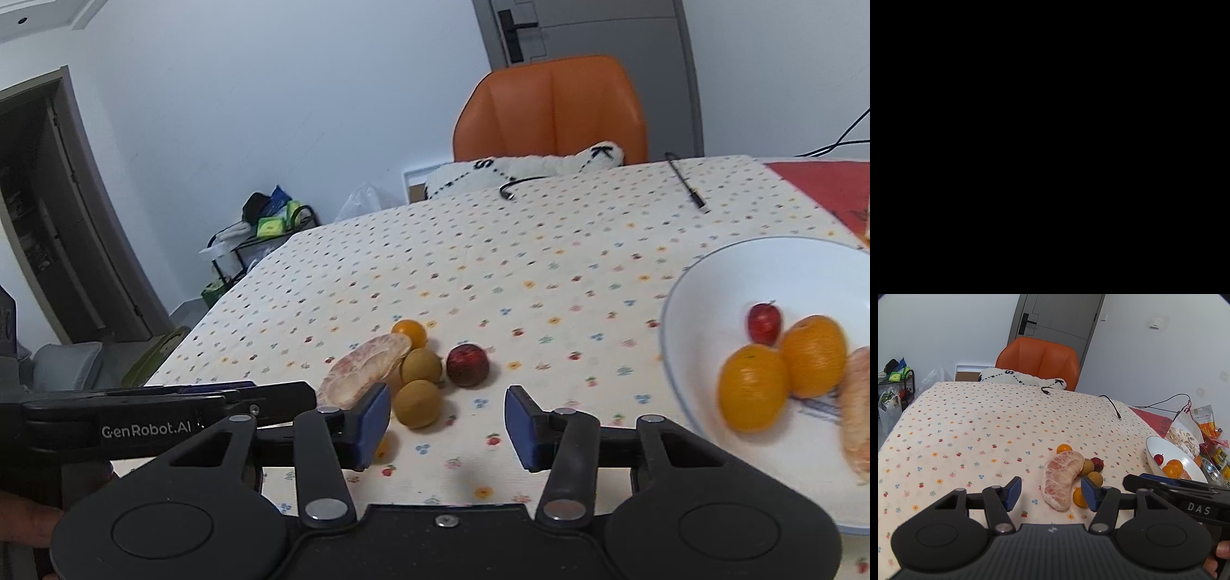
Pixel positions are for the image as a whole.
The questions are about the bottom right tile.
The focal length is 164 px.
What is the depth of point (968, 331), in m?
1.144
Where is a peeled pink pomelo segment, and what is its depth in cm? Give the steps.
Location: (1062, 477)
Endpoints: (1043, 473), (1072, 483)
Size in pixels = √((1072 − 1043)² + (483 − 473)²) = 31 px
Real size ≈ 3.8 cm
Depth = focal length × real size / size in pixels = 164 × 3.8 / 31 = 20.1 cm
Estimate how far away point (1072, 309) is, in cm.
129.3
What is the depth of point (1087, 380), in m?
1.672
